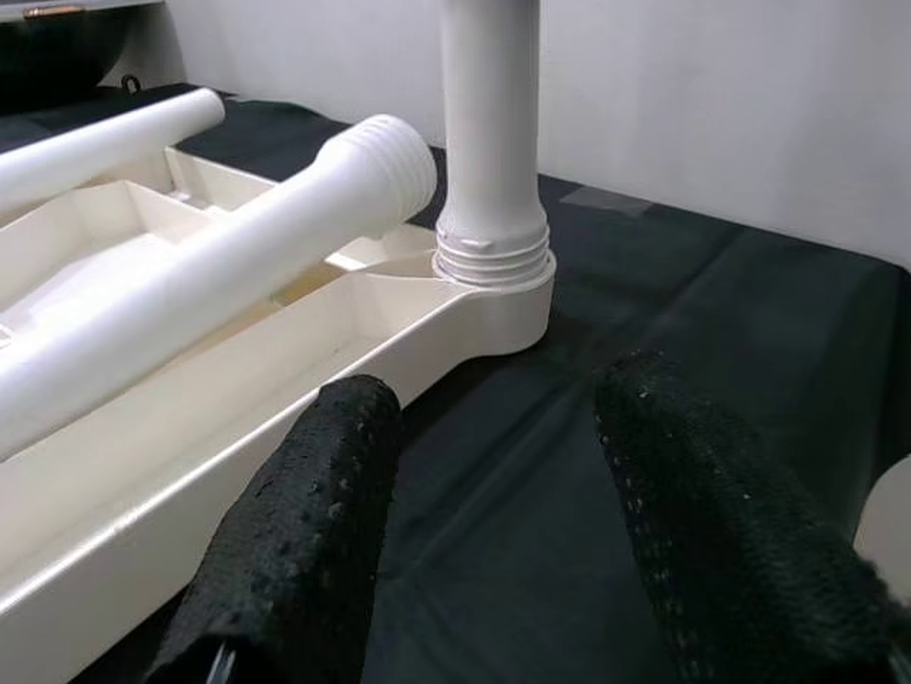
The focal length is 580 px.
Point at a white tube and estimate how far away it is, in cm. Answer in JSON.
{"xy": [372, 177], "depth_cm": 28.2}
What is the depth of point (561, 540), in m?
0.213
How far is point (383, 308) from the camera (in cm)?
29.7
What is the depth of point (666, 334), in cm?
32.2
